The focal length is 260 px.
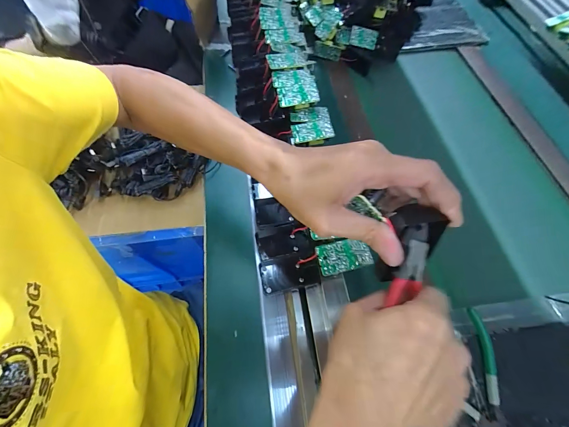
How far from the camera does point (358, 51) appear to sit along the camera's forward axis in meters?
0.606

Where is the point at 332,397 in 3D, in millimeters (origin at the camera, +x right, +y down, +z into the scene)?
(30, 113, 159)

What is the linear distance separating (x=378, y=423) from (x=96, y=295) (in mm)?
320

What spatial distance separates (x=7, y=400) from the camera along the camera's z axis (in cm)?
16.4

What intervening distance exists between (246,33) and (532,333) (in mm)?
675

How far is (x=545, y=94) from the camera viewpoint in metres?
0.553

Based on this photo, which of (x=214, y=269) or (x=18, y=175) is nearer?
(x=18, y=175)

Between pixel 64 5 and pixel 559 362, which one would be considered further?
pixel 64 5

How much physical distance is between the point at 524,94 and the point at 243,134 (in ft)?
2.234

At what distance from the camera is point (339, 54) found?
620 mm

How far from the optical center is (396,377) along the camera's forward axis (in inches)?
6.10

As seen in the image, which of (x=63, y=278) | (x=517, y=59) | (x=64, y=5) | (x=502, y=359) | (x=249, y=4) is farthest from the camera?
(x=517, y=59)

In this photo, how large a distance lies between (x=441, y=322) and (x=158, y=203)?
468 mm

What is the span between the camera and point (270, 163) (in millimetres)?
222

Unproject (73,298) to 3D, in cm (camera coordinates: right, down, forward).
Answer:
(-23.2, 9.3, 28.3)

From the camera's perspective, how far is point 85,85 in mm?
254

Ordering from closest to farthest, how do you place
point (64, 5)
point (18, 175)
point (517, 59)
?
1. point (18, 175)
2. point (64, 5)
3. point (517, 59)

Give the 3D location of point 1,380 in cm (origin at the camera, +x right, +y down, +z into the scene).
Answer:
(-17.6, 10.4, 16.1)

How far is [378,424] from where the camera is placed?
147 mm

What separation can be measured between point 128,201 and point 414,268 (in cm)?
47.8

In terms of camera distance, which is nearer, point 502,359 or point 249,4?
point 502,359

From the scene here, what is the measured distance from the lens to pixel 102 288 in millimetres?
315

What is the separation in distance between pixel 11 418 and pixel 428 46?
0.909 meters
